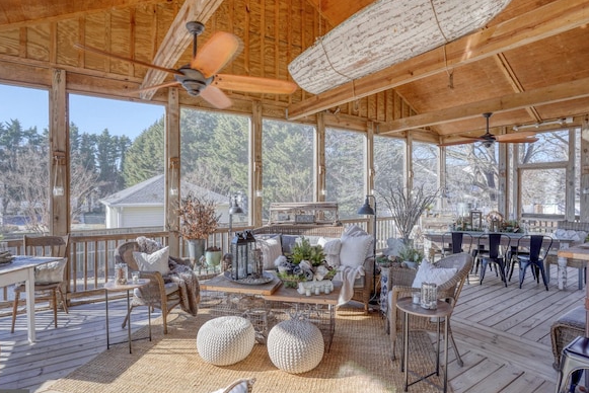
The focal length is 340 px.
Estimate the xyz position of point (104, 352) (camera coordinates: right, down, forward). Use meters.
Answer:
(-1.83, 1.51, 3.23)

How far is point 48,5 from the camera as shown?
3983 mm

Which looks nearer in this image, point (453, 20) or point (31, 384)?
point (453, 20)

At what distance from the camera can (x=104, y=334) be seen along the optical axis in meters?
3.68

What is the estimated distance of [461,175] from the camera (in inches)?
405

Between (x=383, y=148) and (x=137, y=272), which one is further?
(x=383, y=148)

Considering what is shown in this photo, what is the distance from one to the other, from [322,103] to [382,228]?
4.05 m

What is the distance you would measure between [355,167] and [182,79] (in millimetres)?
6297

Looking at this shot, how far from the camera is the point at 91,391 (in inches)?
102

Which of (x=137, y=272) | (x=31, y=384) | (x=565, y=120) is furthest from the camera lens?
(x=565, y=120)

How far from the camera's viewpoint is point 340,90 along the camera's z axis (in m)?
5.70

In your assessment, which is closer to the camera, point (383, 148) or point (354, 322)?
point (354, 322)

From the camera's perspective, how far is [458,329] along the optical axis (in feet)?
12.6

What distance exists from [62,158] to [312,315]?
4019mm

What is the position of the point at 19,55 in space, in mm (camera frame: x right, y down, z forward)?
(-3607, -1857, 4354)

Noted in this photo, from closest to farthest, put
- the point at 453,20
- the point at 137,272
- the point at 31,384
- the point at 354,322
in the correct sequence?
the point at 453,20
the point at 31,384
the point at 137,272
the point at 354,322

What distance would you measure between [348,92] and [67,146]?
4301mm

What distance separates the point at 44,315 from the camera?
4300 millimetres

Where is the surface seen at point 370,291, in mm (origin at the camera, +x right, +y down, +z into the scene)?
(983, 1229, 4449)

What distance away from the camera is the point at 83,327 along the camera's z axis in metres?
3.90

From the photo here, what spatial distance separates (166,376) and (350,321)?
7.07 ft

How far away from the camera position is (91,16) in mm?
4797

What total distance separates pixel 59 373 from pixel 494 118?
32.6 feet
